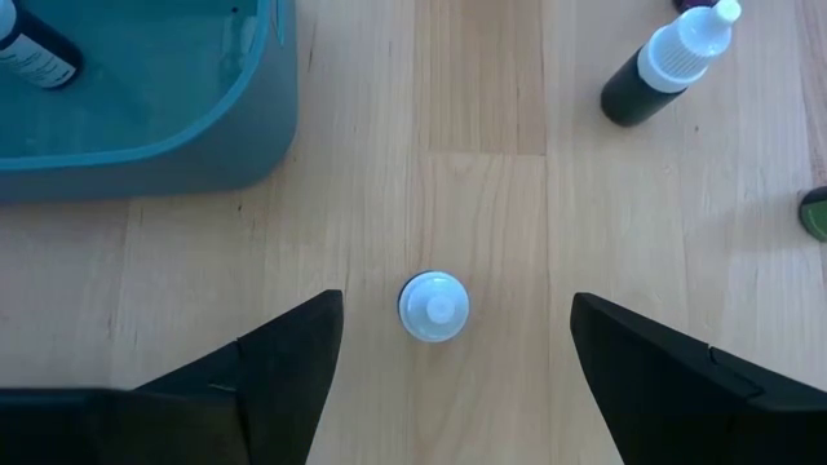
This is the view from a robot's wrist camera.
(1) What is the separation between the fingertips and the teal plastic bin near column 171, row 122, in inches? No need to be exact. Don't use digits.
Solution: Five inches.
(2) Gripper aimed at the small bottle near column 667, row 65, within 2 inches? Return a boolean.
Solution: False
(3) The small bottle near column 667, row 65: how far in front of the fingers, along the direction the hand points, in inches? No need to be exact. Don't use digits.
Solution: One inch.
